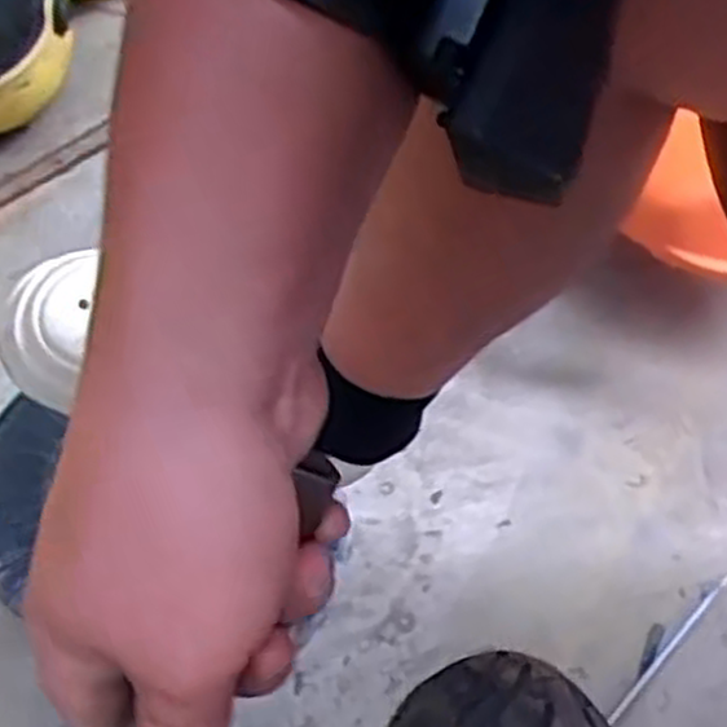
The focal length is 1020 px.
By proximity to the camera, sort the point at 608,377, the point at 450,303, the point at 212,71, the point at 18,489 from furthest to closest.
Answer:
1. the point at 608,377
2. the point at 18,489
3. the point at 450,303
4. the point at 212,71

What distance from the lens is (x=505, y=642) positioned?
0.788 m

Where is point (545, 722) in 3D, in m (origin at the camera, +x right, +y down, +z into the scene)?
(0.058, 0.114, 0.312)

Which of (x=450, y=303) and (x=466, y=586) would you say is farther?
(x=466, y=586)

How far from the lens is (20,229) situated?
1140 millimetres

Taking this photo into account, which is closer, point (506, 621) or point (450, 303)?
point (450, 303)

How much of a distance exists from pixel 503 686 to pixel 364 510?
0.527 m

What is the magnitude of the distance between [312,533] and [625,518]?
0.634 m

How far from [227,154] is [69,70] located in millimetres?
1008

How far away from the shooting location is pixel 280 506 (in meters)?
0.232

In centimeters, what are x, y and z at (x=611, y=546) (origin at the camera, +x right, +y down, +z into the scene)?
(20.9, 15.4, 83.7)

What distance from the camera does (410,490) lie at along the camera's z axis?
0.880 m

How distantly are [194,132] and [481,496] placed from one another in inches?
26.92

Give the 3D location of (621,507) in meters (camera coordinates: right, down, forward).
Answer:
(0.223, 0.124, 0.858)

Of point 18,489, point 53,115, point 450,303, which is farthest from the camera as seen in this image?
point 53,115

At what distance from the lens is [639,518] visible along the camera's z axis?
84.9 cm

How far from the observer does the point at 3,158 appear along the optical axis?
1.151 metres

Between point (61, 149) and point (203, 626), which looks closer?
point (203, 626)

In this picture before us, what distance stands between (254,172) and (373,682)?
0.616 metres

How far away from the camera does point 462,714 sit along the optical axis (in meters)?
0.345

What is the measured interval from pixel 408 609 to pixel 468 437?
0.176 metres

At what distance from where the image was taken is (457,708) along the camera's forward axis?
14.02 inches

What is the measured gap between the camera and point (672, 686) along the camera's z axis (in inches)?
29.79
